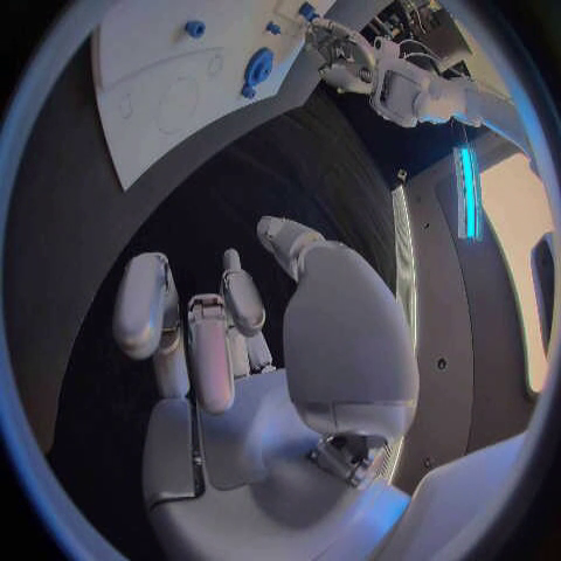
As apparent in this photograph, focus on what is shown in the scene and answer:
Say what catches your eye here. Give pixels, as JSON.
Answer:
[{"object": "blue gear-like disc", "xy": [257, 67]}]

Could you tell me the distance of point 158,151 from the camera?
144mm
